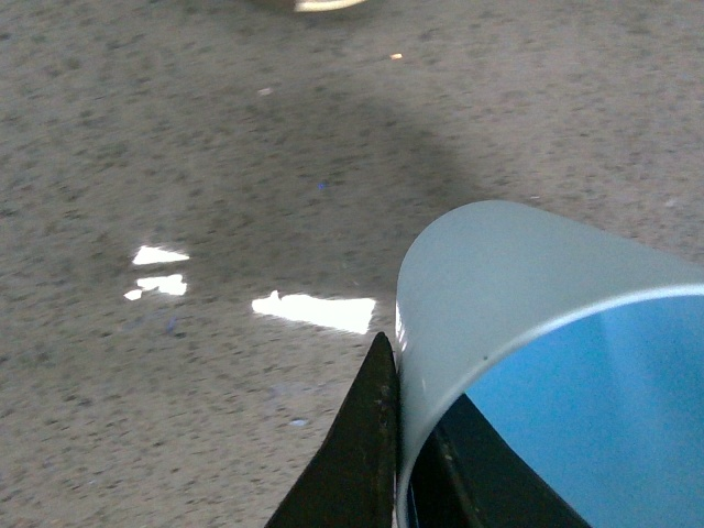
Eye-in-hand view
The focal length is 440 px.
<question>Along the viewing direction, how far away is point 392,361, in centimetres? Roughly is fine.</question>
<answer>9 centimetres</answer>
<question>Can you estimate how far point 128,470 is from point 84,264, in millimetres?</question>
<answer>79 millimetres</answer>
